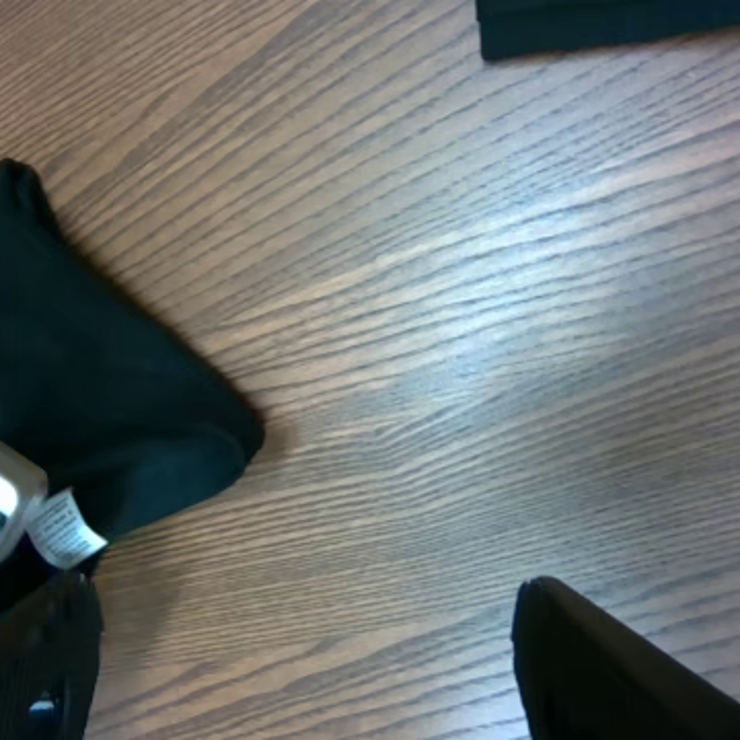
Question for the scene: gripper goes 50 cm ahead in its facing direction — is the black cloth @ column 11, row 348 still beyond it?
=> No
By how much, and which way, is the black cloth @ column 11, row 348 off to the side of the gripper, in centimetres? Number only. Positive means right.
=> -16.3
